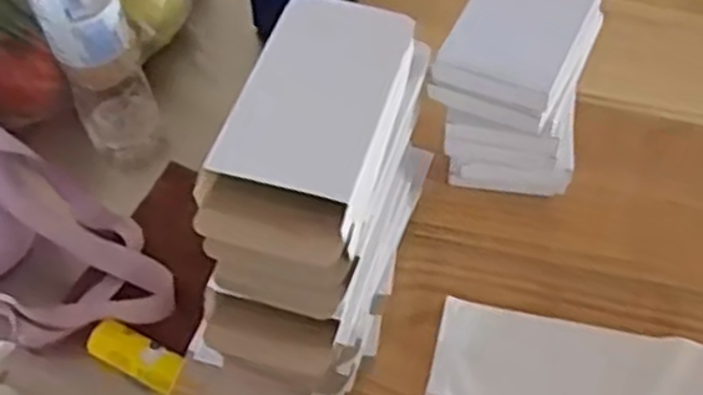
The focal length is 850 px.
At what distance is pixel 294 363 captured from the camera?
22.05 inches

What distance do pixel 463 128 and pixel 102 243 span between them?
1.019ft

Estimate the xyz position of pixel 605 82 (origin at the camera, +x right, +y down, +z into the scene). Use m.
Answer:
(0.233, -0.105, 0.759)

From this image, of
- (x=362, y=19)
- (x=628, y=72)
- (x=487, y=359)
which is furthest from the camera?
(x=628, y=72)

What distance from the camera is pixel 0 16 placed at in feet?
2.522

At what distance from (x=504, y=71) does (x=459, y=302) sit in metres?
0.171

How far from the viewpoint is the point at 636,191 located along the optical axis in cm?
67.6

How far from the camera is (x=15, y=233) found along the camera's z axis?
0.721 meters

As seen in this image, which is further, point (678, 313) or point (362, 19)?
point (678, 313)

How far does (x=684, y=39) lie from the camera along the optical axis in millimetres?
797

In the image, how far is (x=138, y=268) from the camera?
702 millimetres

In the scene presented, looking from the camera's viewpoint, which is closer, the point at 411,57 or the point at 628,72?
the point at 411,57

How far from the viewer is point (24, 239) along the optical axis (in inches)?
28.98

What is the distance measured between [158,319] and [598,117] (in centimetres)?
40.1

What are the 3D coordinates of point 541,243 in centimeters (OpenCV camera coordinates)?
(15.0, 3.6, 65.9)

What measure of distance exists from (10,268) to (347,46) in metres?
0.384

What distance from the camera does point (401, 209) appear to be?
2.088 feet

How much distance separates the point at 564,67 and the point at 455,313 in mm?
192

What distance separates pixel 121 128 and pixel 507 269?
0.387 meters

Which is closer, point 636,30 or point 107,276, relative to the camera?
point 107,276

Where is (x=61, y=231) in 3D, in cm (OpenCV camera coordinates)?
(-23.0, 2.7, 70.9)

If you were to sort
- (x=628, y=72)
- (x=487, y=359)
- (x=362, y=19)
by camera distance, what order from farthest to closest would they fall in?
(x=628, y=72) > (x=487, y=359) > (x=362, y=19)

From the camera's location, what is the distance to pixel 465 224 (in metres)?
0.666
